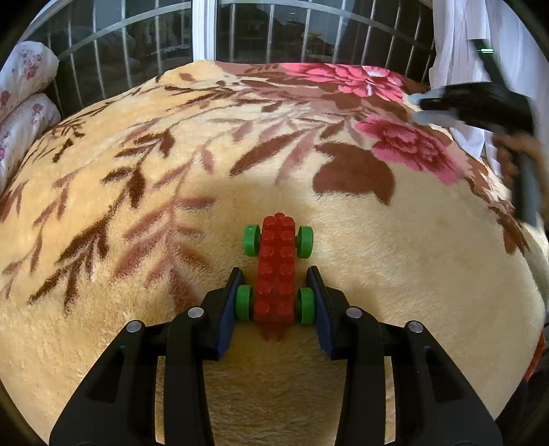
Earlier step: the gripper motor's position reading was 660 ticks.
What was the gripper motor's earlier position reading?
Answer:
The reading was 660 ticks.
How far back from the lens is the point at (96, 219) (millimetres)? Tell me briefly.
Answer:
The depth is 128 millimeters.
Give the 3D distance separating the point at (214, 330) and the floral plush bed blanket at (395, 257). Measure in millimetres. Tell me briefly.
Answer:
About 130 millimeters apart.
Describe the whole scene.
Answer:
A tan blanket with brown leaves and pink flowers covers a bed-like surface, with a window with bars behind it. A red toy with green wheels sits between the black gripper's fingers. At the upper right, a blurry hand holds another dark device, and a patterned pillow is at the left edge.
Estimate the extra distance from the camera to the floral plush bed blanket at (395, 257) compared with the point at (396, 313). Measure in millimetres. Tell me briefly.
Answer:
Around 31 millimeters, I think.
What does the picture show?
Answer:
A black gripper is at a small red brick toy with green wheels on a tan floral blanket.
